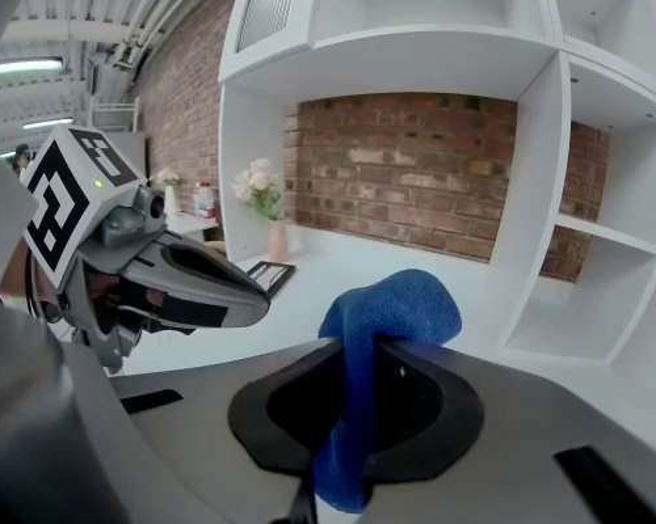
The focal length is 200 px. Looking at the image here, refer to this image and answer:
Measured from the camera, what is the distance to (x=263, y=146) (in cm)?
53.6

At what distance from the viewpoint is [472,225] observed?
463mm

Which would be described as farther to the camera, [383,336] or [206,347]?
[206,347]

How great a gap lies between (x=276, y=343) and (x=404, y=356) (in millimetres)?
291

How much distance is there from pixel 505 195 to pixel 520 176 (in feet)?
0.543

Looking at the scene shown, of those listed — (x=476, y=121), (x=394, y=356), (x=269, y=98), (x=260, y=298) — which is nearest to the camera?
(x=394, y=356)

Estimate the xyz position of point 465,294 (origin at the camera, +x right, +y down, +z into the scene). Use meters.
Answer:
(0.351, 0.092, 0.441)

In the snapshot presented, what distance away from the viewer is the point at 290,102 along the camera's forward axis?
54.1cm

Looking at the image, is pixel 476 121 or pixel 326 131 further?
pixel 326 131

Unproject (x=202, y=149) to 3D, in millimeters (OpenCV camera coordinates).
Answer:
(-771, -639, 1002)

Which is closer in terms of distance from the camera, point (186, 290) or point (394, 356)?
point (394, 356)

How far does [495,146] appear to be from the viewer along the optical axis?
351 millimetres

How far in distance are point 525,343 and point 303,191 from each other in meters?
0.784

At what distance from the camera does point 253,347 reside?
0.317 meters

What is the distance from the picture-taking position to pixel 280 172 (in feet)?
2.043

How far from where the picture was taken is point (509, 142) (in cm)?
32.6

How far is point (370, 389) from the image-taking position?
3.80 inches

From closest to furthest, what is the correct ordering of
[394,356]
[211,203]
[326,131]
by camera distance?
1. [394,356]
2. [326,131]
3. [211,203]

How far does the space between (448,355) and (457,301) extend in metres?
0.431

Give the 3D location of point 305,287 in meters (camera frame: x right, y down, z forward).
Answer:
(-0.056, 0.062, 0.485)

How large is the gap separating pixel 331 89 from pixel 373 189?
0.317 metres

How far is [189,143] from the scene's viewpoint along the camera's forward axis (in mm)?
1073

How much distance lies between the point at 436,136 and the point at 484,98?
0.580ft
